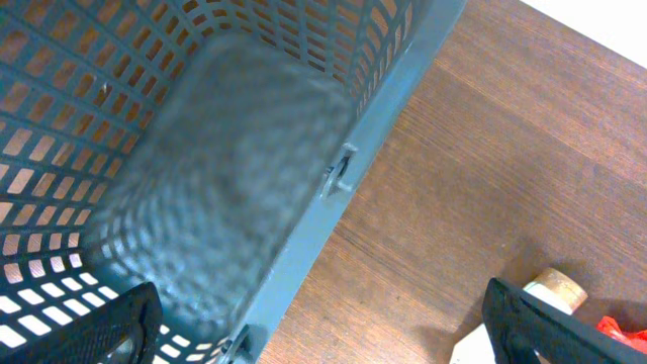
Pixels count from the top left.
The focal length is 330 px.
(1) How far must the arm move sideways so the gripper is aligned with the basket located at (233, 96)?
1) 12.0 cm to the right 2) 12.0 cm to the left
Solution: 2)
(2) Going 20 cm along the direction the fingers point: short of the basket still?
1) Yes 2) No
Solution: 1)
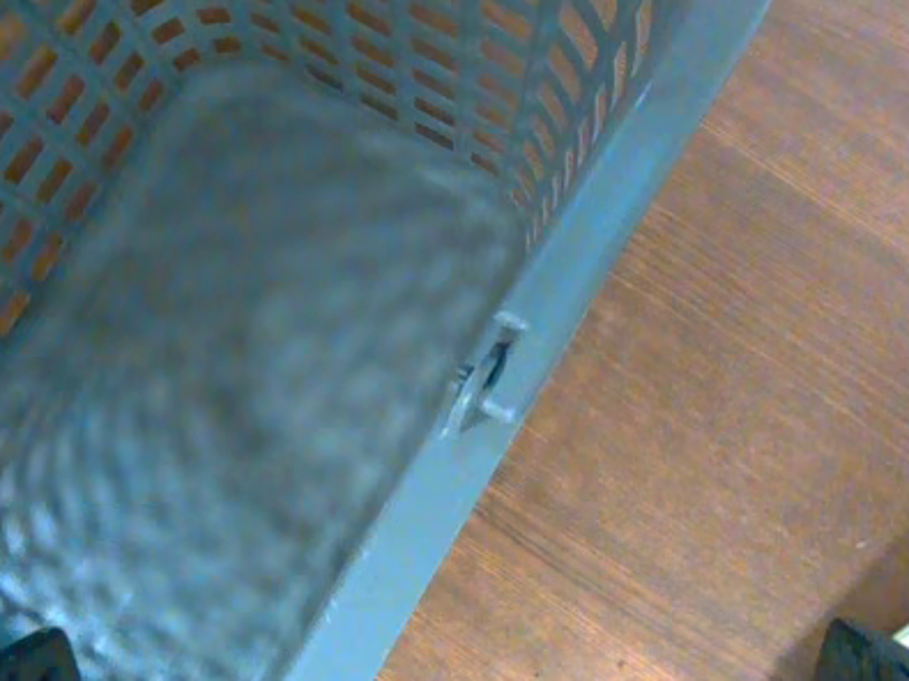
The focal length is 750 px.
(3) How far must the arm move sideways so the gripper is aligned with the basket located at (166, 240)?
1) 16.5 cm to the left 2) 16.5 cm to the right
Solution: 1)
(4) Going 20 cm along the direction the fingers point: short of the basket still?
1) No 2) Yes
Solution: 2)
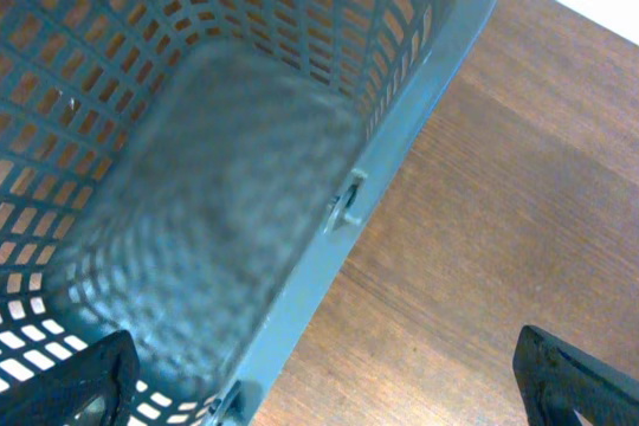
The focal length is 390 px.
(5) How far must the arm move sideways so the gripper is aligned with the basket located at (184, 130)?
1) 16.2 cm to the right 2) 16.2 cm to the left
Solution: 2)
(6) Going 60 cm along the direction the fingers point: short of the basket still?
1) No 2) Yes
Solution: 1)
